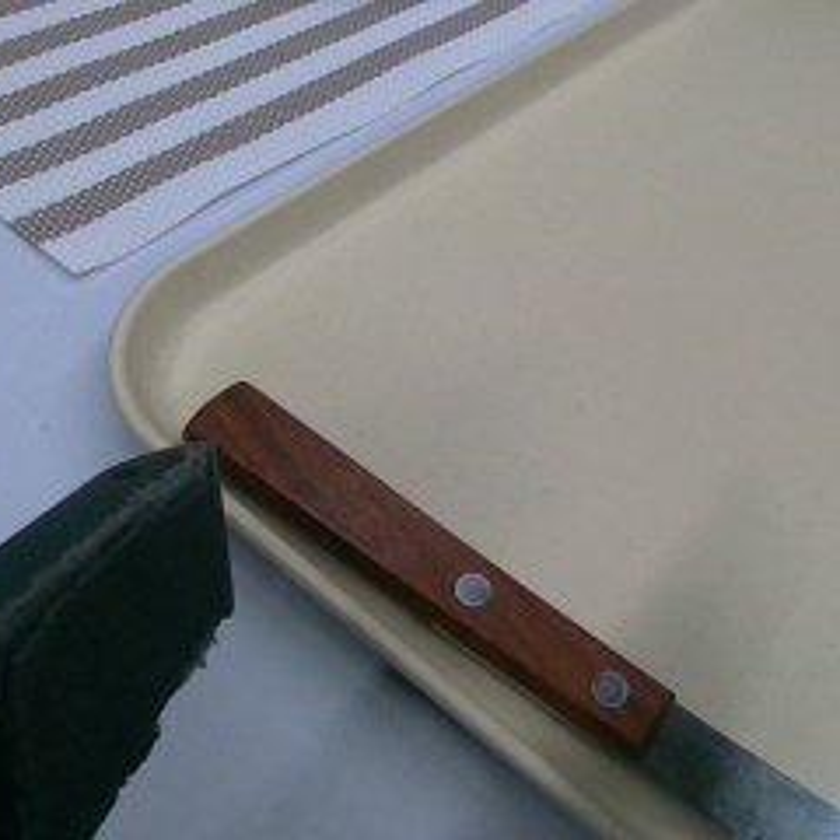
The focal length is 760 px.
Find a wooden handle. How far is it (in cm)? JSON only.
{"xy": [285, 463], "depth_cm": 13.7}
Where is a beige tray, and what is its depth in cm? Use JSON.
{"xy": [810, 243], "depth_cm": 21.4}
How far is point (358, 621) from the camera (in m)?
0.12
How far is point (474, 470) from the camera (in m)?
0.15
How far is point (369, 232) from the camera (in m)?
0.19
